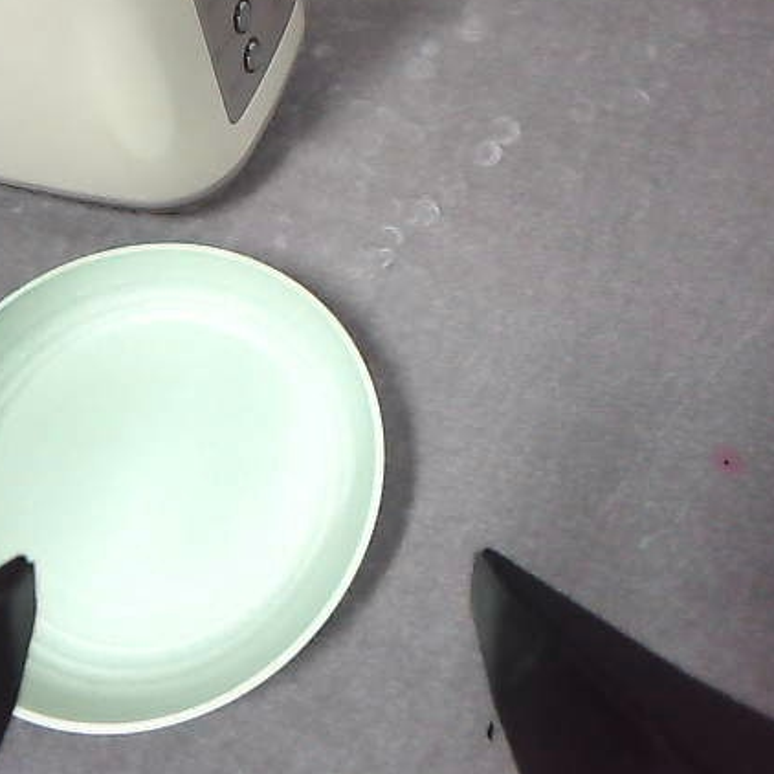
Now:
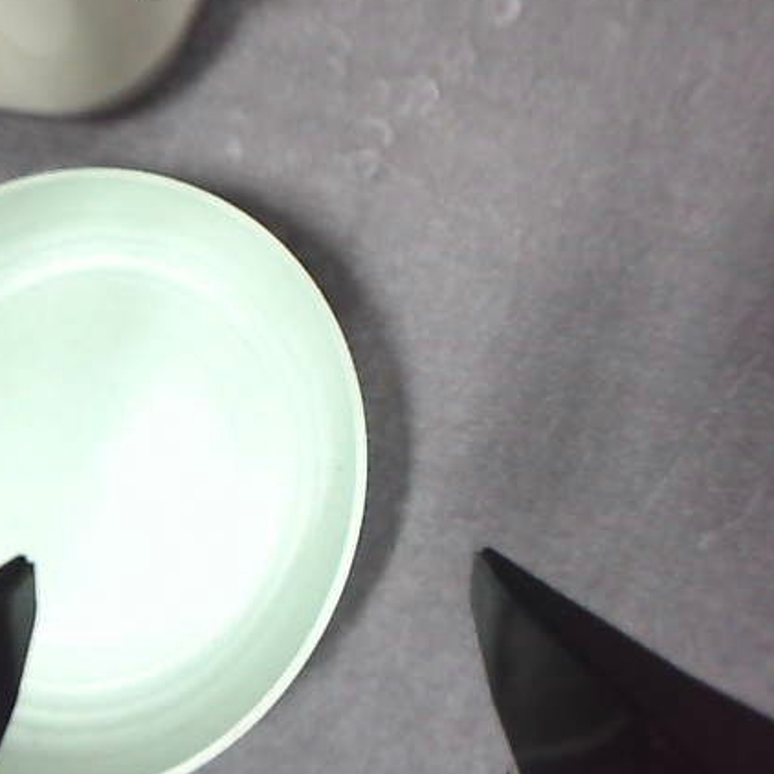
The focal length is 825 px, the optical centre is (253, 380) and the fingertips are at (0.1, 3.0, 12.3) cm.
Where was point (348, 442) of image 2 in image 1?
[368, 456]
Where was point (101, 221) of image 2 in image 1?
[175, 285]
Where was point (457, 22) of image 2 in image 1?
[453, 163]
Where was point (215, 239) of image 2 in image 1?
[268, 299]
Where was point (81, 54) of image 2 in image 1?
[174, 161]
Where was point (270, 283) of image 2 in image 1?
[311, 333]
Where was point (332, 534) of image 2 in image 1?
[352, 527]
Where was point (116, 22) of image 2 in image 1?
[204, 140]
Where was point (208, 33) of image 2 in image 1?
[262, 160]
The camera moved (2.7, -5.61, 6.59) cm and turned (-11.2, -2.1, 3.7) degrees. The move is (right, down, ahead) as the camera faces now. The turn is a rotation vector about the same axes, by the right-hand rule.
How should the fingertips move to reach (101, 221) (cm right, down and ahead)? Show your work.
Match in image 1: (175, 285)
Lens distortion: small
Without the rotation = (175, 285) rotated by (11.2, 2.1, -3.7) degrees = (191, 121)
Shift in y = 121 - 221 = -100 px
Pixels from centre = 121 - 380 = -259 px
Depth = (focal length · move down - pixels from centre · move ahead) / shift = (825 · (-5.61) - (-259) · 6.59) / (-100) = (-4628.25 - (-1706.81)) / (-100) = -2921.44 / (-100) = 29.2 cm
Right of the camera = (x - centre x) · depth / focal length = (101 - 253) · 29.2 / 825 = -5.4 cm
Down from the camera = (y - centre y) · depth / focal length = (221 - 380) · 29.2 / 825 = -5.6 cm
Offset = (right, down, depth) - fingertips = (-5.4, -5.6, 29.2) - (0.1, 3.0, 12.3) = (-5.5, -8.6, 16.9) cm
Between the fingers? no
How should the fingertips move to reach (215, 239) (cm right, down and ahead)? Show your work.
Match in image 1: (268, 299)
Lens distortion: small
Without the rotation = (268, 299) rotated by (11.2, 2.1, -3.7) degrees = (289, 129)
Shift in y = 129 - 239 = -110 px
Pixels from centre = 129 - 380 = -251 px
Depth = (focal length · move down - pixels from centre · move ahead) / shift = (825 · (-5.61) - (-251) · 6.59) / (-110) = (-4628.25 - (-1654.09)) / (-110) = -2974.16 / (-110) = 27.0 cm
Right of the camera = (x - centre x) · depth / focal length = (215 - 253) · 27.0 / 825 = -1.2 cm
Down from the camera = (y - centre y) · depth / focal length = (239 - 380) · 27.0 / 825 = -4.6 cm
Offset = (right, down, depth) - fingertips = (-1.2, -4.6, 27.0) - (0.1, 3.0, 12.3) = (-1.3, -7.6, 14.7) cm
Between the fingers? no
